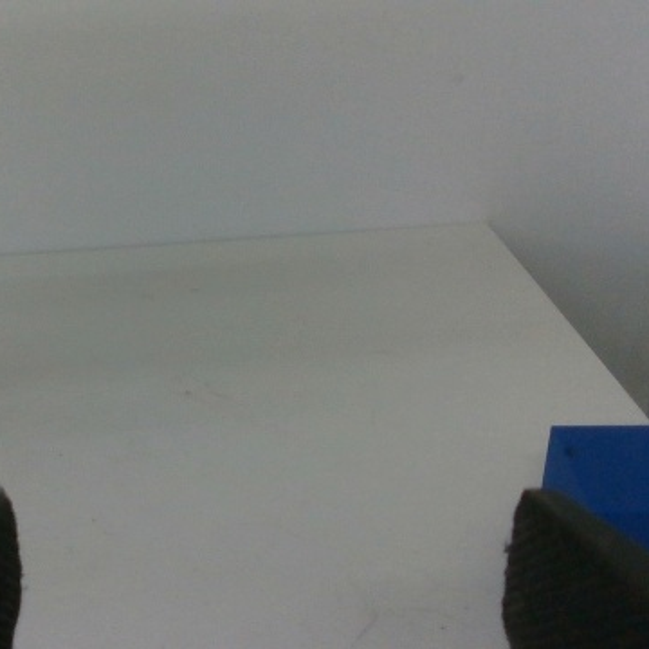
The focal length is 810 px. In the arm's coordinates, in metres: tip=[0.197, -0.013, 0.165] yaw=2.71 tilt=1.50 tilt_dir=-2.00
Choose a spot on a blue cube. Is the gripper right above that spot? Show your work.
Blue cube: at (644, 498)
Where the gripper would land: below the picture
Error right in the picture ≈ 0.132 m
Error up in the picture ≈ 0.139 m
Picture right, in the arm's axes = (cos(yaw), sin(yaw)) = (cos(2.71), sin(2.71)) = (-0.908, 0.418)
Picture up, in the arm's axes = (-sin(yaw), cos(yaw)) = (-0.418, -0.908)
Move = error right × picture right + error up × picture up = 0.132 × (-0.908, 0.418) + 0.139 × (-0.418, -0.908) = (-0.178, -0.071) m
New position = tip + move = (0.197, -0.013) + (-0.178, -0.071) = (0.019, -0.084) m
Distance to move = √((-0.178)² + (-0.071)²) = 0.192 m
Lined up (within 0.02 m)? 0.192 ≥ 0.02, so no
